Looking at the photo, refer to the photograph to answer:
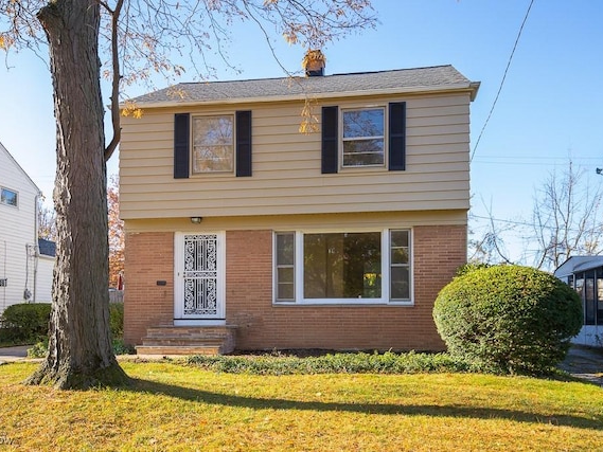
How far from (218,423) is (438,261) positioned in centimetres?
694

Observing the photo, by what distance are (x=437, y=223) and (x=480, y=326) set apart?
3068 mm

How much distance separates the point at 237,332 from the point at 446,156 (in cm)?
530

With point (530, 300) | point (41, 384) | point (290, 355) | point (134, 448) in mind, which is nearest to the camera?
point (134, 448)

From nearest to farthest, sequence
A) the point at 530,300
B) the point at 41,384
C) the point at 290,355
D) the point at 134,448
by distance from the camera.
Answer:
the point at 134,448 < the point at 41,384 < the point at 530,300 < the point at 290,355

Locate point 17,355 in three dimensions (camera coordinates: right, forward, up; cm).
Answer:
(-571, 1180, -260)

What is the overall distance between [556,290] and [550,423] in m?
3.35

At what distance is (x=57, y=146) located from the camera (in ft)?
21.8

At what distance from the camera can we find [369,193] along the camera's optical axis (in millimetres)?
11339

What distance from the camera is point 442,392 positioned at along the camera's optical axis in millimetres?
6839

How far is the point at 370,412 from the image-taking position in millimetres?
5787

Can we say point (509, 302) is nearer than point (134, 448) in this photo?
No

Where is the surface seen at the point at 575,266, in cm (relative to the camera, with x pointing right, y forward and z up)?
(800, 1733, -117)

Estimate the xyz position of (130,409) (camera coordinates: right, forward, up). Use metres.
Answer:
(-1.61, 5.55, -1.73)

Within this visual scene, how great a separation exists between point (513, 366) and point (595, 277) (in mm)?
8892

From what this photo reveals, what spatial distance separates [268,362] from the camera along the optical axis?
30.1ft

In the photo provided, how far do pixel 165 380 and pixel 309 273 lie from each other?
17.0 ft

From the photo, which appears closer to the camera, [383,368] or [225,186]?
[383,368]

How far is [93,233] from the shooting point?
6.50 metres

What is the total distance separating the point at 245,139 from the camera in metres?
11.8

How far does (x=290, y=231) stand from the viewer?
11858 mm

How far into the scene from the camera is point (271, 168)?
11.7m

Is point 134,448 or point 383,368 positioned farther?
point 383,368
